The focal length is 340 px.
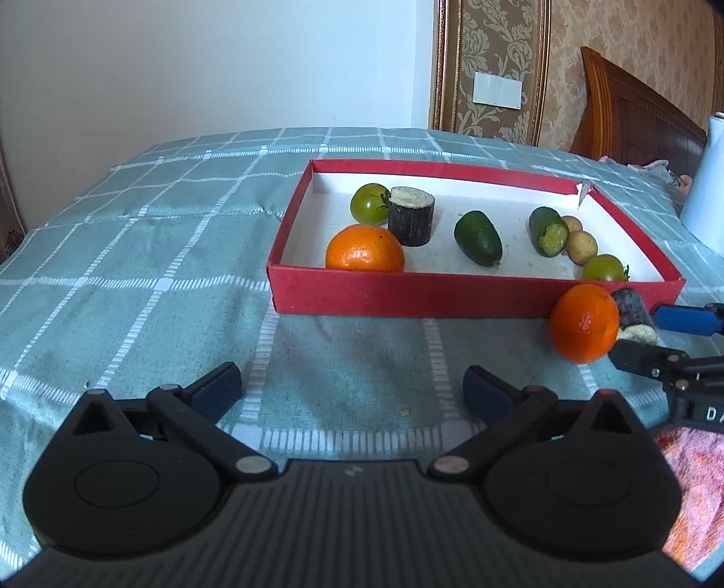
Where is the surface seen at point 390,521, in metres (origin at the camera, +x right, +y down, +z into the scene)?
(0.006, 0.039, 0.045)

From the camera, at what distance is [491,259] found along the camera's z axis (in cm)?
21.2

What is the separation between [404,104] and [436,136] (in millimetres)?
340

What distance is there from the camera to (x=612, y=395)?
0.245 feet

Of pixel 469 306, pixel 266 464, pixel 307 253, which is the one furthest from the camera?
pixel 307 253

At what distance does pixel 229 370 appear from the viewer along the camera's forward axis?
0.421 feet

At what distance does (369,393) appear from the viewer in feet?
0.481

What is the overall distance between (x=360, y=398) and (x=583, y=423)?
97 millimetres

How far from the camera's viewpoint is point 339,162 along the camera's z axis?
30.8cm

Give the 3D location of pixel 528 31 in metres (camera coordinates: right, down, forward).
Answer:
(0.493, -0.716, 0.646)

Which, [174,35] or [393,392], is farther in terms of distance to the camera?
[174,35]

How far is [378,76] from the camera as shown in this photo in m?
0.740

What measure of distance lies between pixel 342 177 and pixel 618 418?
0.973 feet

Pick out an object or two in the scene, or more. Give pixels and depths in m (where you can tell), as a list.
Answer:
- white jug (706,181)
- red box (407,301): 0.175 m
- green tomato (369,204): 0.244 m
- wooden headboard (634,118)

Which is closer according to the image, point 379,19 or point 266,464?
point 266,464

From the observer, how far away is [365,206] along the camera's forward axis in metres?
0.245

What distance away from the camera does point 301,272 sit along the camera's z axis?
6.48 inches

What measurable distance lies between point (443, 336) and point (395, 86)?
80.8cm
